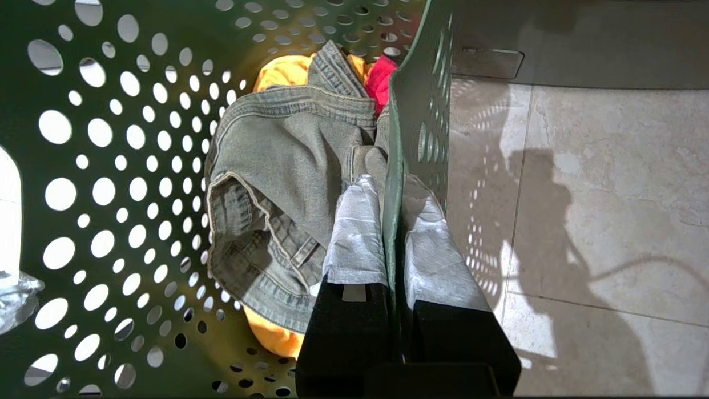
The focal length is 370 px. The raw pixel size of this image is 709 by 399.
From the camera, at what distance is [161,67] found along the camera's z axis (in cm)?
24.5

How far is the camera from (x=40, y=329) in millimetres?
185

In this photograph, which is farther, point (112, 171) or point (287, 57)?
point (287, 57)

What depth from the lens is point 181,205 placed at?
10.47 inches

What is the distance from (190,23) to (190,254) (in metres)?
0.167

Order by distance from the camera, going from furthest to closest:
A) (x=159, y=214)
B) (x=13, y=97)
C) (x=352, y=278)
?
(x=159, y=214) > (x=13, y=97) > (x=352, y=278)

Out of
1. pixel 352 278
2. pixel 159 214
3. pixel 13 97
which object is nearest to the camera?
pixel 352 278

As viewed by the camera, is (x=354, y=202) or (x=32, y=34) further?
(x=32, y=34)

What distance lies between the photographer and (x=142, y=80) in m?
0.234

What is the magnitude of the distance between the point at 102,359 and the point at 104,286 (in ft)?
0.143

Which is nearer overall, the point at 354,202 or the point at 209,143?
the point at 354,202

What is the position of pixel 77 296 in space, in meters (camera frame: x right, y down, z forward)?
(-0.152, 0.053, 0.201)

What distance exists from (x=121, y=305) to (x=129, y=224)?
50mm

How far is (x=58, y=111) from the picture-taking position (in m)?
0.191

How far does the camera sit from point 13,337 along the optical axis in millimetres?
178

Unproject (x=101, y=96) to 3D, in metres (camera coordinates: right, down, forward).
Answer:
(-0.146, -0.059, 0.211)

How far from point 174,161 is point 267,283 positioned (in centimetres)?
12.6

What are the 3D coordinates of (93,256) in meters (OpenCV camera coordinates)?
(-0.148, 0.032, 0.208)

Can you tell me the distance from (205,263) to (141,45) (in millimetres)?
159

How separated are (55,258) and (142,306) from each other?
0.066 metres

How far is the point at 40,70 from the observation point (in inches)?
7.26

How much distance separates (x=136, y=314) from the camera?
0.775 feet

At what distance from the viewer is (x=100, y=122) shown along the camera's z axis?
0.210 metres
